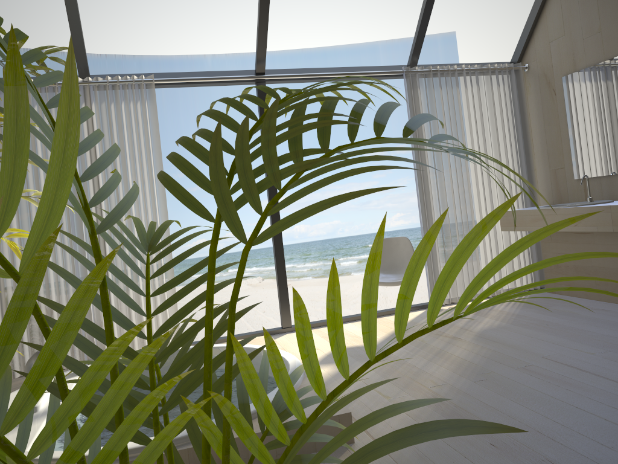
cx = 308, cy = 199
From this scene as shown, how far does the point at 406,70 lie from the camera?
4.60m

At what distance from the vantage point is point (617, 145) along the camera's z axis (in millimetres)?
4052

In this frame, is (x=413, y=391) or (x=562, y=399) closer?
(x=562, y=399)

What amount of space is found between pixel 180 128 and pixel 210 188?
1412 centimetres

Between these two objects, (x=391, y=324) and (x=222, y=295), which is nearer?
(x=391, y=324)

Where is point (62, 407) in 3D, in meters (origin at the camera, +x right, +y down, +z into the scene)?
(-0.19, 0.16, 0.41)

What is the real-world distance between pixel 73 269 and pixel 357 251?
453 inches

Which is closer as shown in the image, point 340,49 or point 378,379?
point 378,379

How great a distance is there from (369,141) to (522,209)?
4129mm

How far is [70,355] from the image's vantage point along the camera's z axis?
3.81m

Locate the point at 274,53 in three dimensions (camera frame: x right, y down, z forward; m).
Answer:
(-0.97, -4.08, 14.89)

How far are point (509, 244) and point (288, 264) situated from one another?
10294mm

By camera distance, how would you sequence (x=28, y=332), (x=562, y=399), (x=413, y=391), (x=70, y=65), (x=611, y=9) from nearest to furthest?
(x=70, y=65) < (x=562, y=399) < (x=413, y=391) < (x=28, y=332) < (x=611, y=9)

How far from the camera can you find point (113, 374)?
1.89ft

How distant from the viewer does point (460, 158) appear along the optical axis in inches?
184

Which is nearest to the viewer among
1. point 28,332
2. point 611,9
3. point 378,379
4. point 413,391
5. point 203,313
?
point 413,391

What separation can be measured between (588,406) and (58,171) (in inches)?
96.7

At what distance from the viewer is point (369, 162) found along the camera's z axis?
15.0m

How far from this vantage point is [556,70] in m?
4.60

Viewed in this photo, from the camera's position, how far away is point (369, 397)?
8.71ft

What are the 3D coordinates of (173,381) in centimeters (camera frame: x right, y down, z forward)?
(-11, 14, 42)

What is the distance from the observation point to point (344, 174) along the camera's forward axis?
0.53 metres

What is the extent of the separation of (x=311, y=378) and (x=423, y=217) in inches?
163
